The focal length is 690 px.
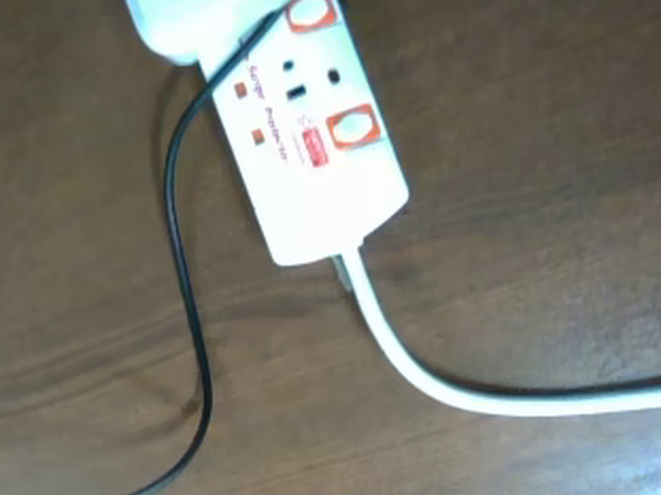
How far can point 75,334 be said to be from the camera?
1.124ft

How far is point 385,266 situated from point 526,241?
6.2cm

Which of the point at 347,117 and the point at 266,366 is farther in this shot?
the point at 266,366

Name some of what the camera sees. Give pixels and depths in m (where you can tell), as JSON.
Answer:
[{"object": "red switch", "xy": [353, 126], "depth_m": 0.308}, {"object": "thick white cord", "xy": [538, 400]}]

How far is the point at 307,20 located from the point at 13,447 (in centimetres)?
26.5

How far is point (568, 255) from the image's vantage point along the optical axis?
33.2cm

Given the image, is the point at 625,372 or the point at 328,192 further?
the point at 625,372

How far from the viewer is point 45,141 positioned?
0.34 metres

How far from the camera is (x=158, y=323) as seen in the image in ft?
1.12

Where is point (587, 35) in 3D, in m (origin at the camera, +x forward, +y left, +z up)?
(0.329, -0.108, 0.091)

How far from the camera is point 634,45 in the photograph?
1.078 feet

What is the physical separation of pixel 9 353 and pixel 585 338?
283 mm

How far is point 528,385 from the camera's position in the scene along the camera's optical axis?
33.5cm

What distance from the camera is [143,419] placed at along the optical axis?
0.34 metres

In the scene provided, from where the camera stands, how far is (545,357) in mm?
335

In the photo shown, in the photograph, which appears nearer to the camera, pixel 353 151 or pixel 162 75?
pixel 353 151

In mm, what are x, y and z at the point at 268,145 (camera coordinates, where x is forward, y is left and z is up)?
(309, 28, 45)

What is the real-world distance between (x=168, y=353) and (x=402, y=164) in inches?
5.75
